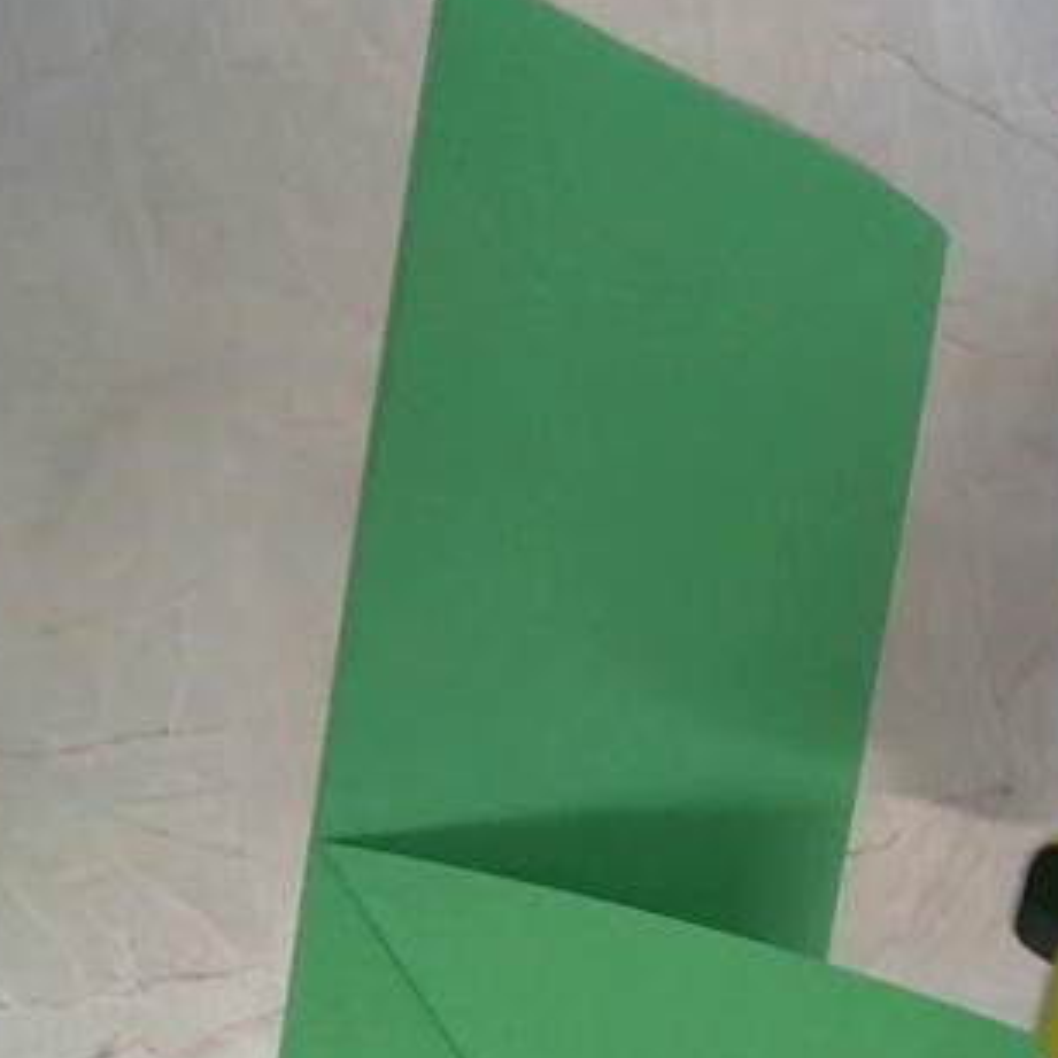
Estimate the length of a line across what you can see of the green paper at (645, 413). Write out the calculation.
True size ~ 10.4 cm
Edge pixels: (569, 885), (698, 86)
Apparent size = sqrt((698 - 569)**2 + (885 - 86)**2) = 809 px
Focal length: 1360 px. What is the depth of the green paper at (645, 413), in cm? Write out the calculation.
Distance from the camera = focal length * true size / apparent size = 1360 * 10.4 / 809 = 17.5 cm
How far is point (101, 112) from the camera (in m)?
0.123
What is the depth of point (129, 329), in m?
0.127
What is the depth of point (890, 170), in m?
0.202
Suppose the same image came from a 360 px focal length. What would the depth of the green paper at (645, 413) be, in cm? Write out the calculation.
Distance from the camera = focal length * true size / apparent size = 360 * 10.4 / 809 = 4.6 cm
